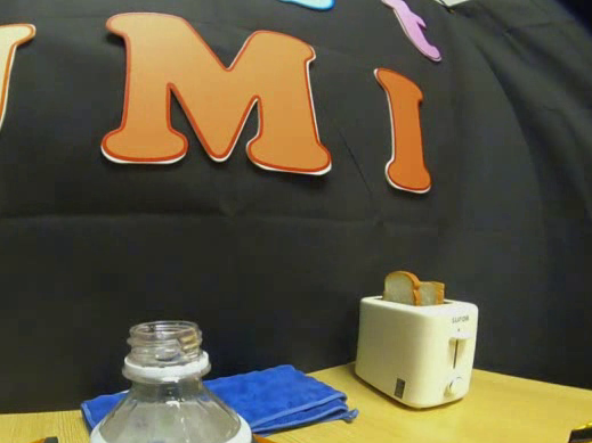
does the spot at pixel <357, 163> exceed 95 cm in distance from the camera No
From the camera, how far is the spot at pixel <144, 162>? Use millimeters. It's 454 mm away.
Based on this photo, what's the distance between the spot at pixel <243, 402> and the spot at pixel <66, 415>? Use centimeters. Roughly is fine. 24 cm or so.
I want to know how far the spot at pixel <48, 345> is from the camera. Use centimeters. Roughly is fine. I'd say 36 cm.
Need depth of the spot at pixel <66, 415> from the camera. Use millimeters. The camera is 344 mm from the spot at pixel <66, 415>.
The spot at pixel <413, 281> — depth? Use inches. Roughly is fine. I'd estimate 22 in.
